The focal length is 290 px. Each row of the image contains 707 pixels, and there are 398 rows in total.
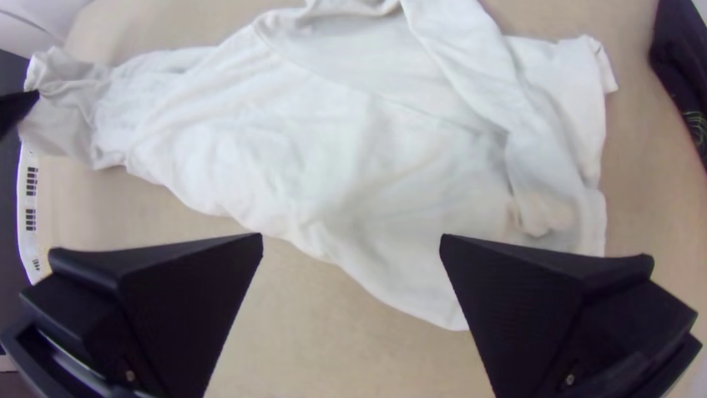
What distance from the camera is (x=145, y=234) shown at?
0.713ft

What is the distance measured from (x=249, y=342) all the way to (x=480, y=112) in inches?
8.62

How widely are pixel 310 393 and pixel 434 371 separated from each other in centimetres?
9.4

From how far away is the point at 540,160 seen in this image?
0.110 m

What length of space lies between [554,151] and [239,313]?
225mm

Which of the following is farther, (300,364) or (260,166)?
(300,364)

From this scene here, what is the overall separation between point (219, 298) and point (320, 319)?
11.5cm

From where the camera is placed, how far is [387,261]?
13.5 cm

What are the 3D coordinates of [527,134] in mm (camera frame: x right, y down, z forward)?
(81, -28, 113)

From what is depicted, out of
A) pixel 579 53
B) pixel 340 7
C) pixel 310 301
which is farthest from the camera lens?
pixel 310 301

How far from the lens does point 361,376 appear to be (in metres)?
0.173

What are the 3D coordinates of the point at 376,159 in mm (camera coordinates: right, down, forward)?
(12, -20, 145)

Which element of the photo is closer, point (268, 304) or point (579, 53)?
point (579, 53)

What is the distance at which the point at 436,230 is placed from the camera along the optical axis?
12.6 cm

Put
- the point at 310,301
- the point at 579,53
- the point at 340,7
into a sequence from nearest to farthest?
the point at 579,53
the point at 340,7
the point at 310,301

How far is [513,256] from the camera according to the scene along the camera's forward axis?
0.209 ft

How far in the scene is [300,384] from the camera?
0.184 m

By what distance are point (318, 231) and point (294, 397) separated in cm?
15.1

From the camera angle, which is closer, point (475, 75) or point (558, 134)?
point (558, 134)

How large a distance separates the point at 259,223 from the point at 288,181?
0.113 feet

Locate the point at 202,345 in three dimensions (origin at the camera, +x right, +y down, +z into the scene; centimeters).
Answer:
(-4.2, 4.3, 6.6)

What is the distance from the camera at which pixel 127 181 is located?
224 millimetres

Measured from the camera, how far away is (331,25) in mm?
156
